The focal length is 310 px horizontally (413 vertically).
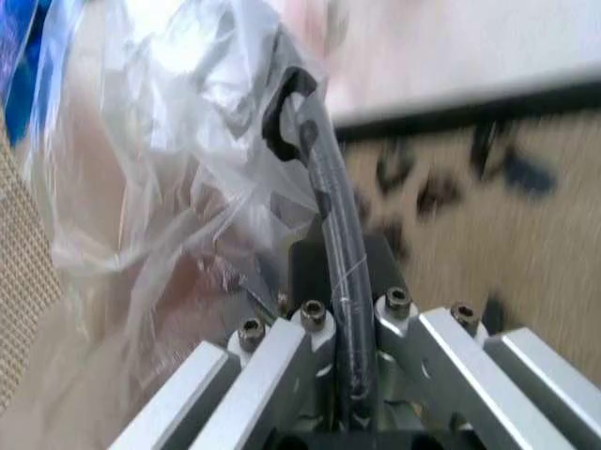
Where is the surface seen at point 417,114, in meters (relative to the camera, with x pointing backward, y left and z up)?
(-0.463, -0.183, 0.129)

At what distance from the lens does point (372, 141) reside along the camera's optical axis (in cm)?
52.3

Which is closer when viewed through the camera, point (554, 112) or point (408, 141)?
point (554, 112)

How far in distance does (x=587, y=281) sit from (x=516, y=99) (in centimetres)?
18.7

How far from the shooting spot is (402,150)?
0.511 meters

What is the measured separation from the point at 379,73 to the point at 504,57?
152 millimetres

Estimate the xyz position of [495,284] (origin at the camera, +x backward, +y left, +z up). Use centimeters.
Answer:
(-36.5, -24.0, -5.2)

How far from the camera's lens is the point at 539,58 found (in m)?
0.357

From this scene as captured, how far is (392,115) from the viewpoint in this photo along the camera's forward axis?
48.0 cm

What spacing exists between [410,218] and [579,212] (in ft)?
0.629

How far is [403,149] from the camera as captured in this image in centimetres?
50.9

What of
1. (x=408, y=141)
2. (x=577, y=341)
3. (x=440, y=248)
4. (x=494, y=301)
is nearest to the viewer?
(x=577, y=341)

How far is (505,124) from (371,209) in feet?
0.675

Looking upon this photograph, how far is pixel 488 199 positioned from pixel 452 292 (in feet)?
0.377

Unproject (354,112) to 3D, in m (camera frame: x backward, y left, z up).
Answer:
(-0.502, -0.094, 0.141)

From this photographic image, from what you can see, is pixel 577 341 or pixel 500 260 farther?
pixel 500 260

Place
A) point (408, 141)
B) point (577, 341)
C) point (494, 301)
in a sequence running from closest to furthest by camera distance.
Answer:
point (577, 341) → point (494, 301) → point (408, 141)

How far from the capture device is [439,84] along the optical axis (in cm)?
42.0

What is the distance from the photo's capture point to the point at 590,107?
37.2cm

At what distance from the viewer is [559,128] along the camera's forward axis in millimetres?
399

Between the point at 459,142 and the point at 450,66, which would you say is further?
the point at 459,142

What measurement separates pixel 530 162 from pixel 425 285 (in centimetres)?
18.7

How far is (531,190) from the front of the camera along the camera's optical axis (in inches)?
15.31
